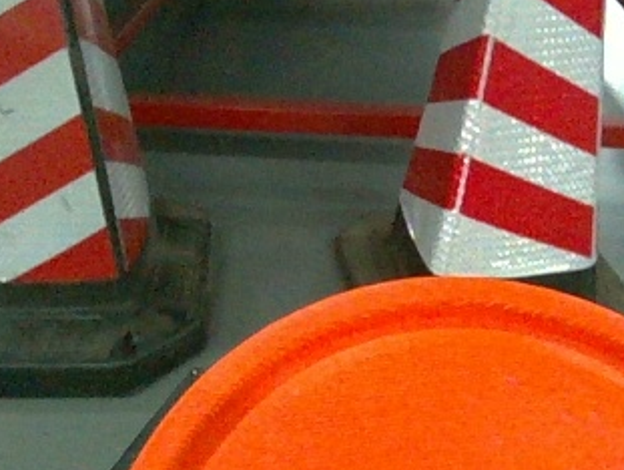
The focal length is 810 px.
Looking at this photo, what's the depth of the surface at 500,83 in centimetres? Digits only.

84.4

Looking at this photo, what's the depth of the surface at 9,33 in centimetres? Digits only.

79.4

Looking at this photo, what's the depth of the surface at 193,238 in centimetres? Digits only.

107.3

